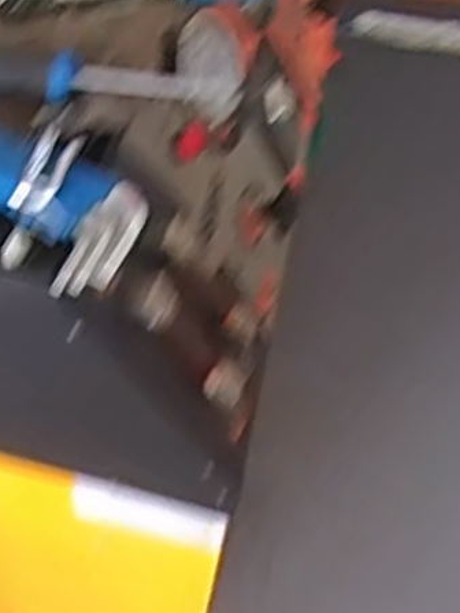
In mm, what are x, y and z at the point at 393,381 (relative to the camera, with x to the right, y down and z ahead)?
(361, 162, 2195)

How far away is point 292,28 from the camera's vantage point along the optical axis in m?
0.723

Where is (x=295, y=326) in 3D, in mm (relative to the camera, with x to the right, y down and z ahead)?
(143, 42, 2166)

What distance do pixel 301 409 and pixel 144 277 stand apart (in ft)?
5.593

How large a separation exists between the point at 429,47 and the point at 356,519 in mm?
1057

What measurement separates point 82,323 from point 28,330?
2.9 centimetres

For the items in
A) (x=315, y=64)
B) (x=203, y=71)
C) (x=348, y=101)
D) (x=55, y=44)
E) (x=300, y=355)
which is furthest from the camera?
(x=300, y=355)

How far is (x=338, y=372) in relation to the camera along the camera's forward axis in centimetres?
218.9

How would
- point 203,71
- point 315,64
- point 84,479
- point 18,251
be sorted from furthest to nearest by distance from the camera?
point 315,64 > point 84,479 > point 203,71 > point 18,251

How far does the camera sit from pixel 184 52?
57.9cm

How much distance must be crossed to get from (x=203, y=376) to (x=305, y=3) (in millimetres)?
339

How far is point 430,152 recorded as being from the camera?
1.956 metres

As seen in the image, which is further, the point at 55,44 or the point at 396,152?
the point at 396,152

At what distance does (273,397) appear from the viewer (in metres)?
2.151

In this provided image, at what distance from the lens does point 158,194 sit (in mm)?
533

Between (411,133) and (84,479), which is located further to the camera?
(411,133)

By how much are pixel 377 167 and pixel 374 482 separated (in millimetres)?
711

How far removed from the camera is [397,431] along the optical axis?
2211 mm

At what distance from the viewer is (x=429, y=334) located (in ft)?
7.068

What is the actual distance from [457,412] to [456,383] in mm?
68

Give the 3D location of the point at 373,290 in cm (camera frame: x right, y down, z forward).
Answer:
(30.9, -3.8, 210.9)

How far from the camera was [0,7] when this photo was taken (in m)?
0.494

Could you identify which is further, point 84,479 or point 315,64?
point 315,64
